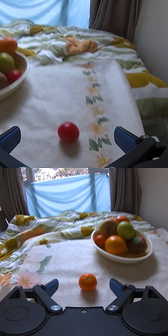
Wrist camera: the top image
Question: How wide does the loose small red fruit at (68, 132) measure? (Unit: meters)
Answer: 0.031

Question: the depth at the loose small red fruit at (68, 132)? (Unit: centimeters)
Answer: 20.5

